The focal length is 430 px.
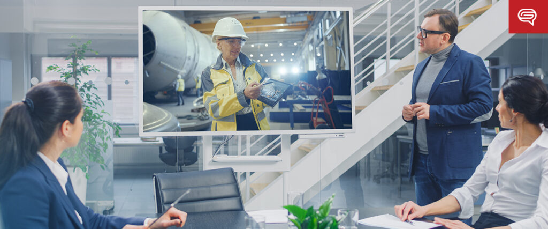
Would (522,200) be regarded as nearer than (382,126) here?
Yes

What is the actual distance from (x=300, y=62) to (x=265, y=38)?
0.96ft

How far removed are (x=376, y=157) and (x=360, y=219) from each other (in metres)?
2.16

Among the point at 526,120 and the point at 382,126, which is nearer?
the point at 526,120

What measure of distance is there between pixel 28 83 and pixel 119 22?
2.90ft

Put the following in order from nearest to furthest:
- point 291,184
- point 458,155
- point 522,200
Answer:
point 522,200, point 458,155, point 291,184

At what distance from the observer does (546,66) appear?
3938mm

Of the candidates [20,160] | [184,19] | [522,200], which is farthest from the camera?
[184,19]

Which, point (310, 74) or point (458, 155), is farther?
point (310, 74)

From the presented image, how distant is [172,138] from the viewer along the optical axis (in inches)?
138

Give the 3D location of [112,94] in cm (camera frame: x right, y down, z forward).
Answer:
(-132, -16, 353)

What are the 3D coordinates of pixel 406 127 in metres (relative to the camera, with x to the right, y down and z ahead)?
(1.14, 0.11, 3.69)

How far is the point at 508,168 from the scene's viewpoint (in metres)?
1.66

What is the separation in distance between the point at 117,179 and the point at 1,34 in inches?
59.1

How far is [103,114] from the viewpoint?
11.5 ft

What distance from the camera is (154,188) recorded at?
1.95 m

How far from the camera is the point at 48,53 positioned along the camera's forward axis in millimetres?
3467

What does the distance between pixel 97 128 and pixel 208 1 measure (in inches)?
55.6

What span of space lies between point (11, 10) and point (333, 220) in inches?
138

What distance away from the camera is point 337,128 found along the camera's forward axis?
2.96m

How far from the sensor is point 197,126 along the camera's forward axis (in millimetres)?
2830

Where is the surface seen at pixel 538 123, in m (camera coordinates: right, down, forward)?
(1.01, 0.03, 1.64)

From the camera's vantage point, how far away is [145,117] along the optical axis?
2.89 metres
